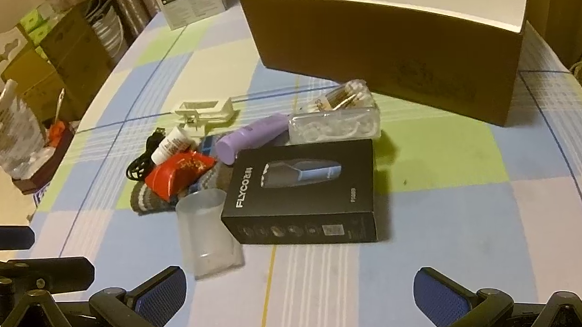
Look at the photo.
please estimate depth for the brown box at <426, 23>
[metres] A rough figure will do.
0.29
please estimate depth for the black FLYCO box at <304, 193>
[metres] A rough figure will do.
0.28
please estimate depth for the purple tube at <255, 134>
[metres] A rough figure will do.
0.35
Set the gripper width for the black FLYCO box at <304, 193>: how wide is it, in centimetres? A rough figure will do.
9
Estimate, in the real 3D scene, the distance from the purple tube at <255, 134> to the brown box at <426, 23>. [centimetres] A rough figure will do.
20
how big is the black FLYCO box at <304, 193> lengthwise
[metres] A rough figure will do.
0.12
